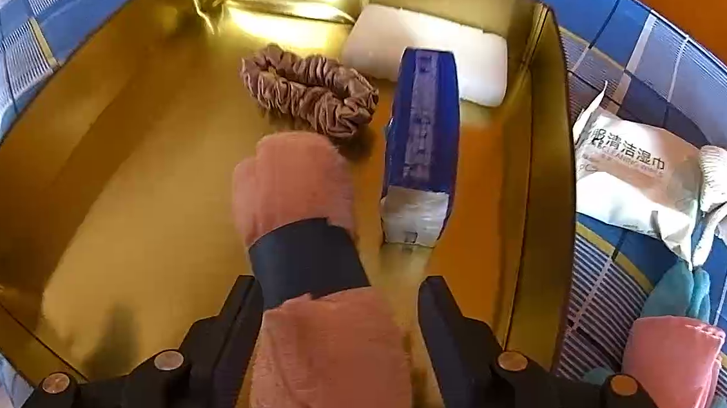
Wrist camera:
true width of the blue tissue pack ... 3 centimeters
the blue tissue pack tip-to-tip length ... 9 centimeters
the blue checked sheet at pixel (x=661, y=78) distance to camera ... 24 centimeters
